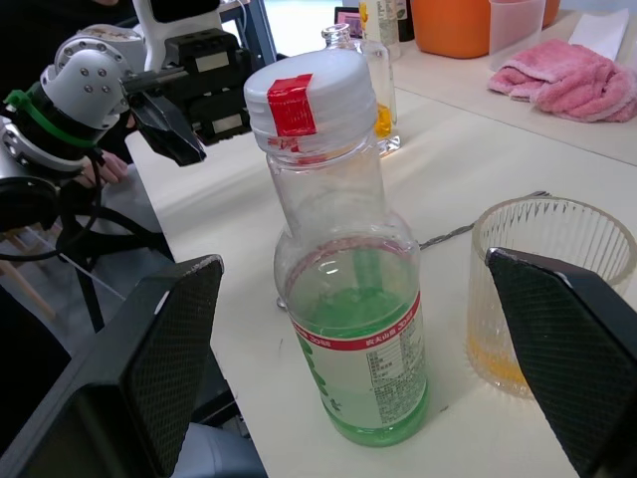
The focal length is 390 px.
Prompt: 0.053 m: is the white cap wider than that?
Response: no

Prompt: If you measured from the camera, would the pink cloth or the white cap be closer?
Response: the white cap

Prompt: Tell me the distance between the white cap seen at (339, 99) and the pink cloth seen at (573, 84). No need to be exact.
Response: 0.44 m

